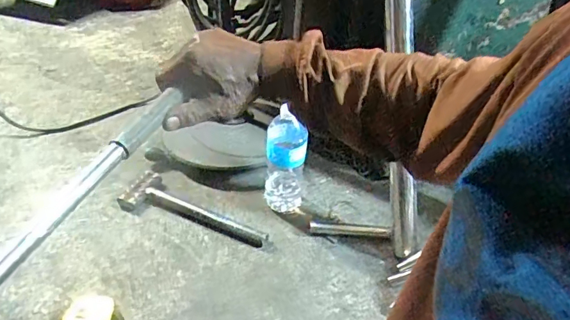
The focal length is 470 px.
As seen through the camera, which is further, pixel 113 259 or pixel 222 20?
pixel 222 20

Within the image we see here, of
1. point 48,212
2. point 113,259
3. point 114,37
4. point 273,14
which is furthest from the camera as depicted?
point 114,37

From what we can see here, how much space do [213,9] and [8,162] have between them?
0.60 m

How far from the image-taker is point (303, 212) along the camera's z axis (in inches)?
40.45

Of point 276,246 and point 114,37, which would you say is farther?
point 114,37

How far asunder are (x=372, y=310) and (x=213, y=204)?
1.297ft

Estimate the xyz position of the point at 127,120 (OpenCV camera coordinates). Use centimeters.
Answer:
(-42.7, -10.7, 128.5)

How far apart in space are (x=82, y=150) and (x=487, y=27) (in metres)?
0.97

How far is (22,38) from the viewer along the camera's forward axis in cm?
154.2

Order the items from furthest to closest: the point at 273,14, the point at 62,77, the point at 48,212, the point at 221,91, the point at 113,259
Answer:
the point at 62,77 > the point at 273,14 > the point at 48,212 > the point at 113,259 > the point at 221,91

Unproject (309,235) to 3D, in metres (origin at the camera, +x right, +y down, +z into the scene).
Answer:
(0.050, 0.157, 0.980)

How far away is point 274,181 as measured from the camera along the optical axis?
1.04m

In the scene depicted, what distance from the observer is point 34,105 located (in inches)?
49.80

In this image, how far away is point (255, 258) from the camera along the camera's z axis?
93.7 centimetres

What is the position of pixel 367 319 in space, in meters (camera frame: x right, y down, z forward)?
(0.148, 0.287, 0.855)

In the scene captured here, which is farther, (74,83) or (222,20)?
(74,83)

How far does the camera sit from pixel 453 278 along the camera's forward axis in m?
0.18

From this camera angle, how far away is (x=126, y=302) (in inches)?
33.02

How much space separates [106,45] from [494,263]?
5.319ft

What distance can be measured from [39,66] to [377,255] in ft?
3.80

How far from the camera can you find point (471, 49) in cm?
101.0

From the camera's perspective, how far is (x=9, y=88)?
1.31 metres

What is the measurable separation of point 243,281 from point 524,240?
0.79 metres
